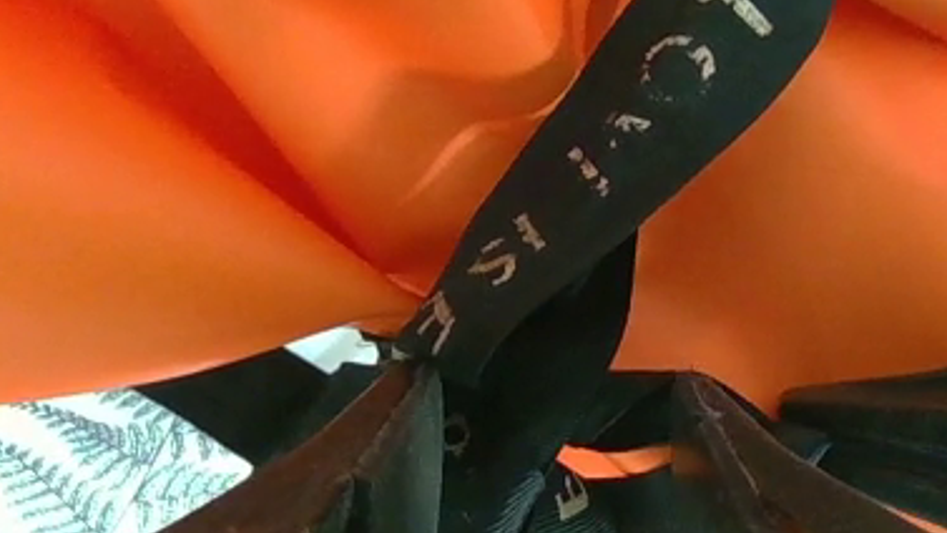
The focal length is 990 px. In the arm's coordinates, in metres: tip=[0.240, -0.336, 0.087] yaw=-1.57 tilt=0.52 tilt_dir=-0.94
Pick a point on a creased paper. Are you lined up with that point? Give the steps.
Creased paper: at (131, 38)
Spot straight below the gripper: (553, 387)
Gap right in the image ≈ -0.047 m
Gap up in the image ≈ 0.052 m
Image right, in the arm's axes = (cos(yaw), sin(yaw)) = (cos(-1.57), sin(-1.57)) = (0.001, -1.000)
Image up, in the arm's axes = (-sin(yaw), cos(yaw)) = (1.000, 0.001)
Move = gap right · image right + gap up · image up = -0.047 · (0.001, -1.000) + 0.052 · (1.000, 0.001) = (0.052, 0.047) m
Goal = tip + move = (0.240, -0.336) + (0.052, 0.047) = (0.292, -0.289) m
Distance to move = √(0.052² + 0.047²) = 0.070 m
Lined up (within 0.02 m)? 0.070 ≥ 0.02, so no
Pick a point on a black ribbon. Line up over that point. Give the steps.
Black ribbon: at (681, 111)
Spot straight below the gripper: (553, 387)
Gap right in the image ≈ 0.019 m
Gap up in the image ≈ 0.042 m
Image right, in the arm's axes = (cos(yaw), sin(yaw)) = (cos(-1.57), sin(-1.57)) = (0.001, -1.000)
Image up, in the arm's axes = (-sin(yaw), cos(yaw)) = (1.000, 0.001)
Move = gap right · image right + gap up · image up = 0.019 · (0.001, -1.000) + 0.042 · (1.000, 0.001) = (0.042, -0.019) m
Goal = tip + move = (0.240, -0.336) + (0.042, -0.019) = (0.282, -0.355) m
Distance to move = √(0.042² + (-0.019)²) = 0.046 m
Lined up to begin with (within 0.02 m)? 0.046 ≥ 0.02, so no
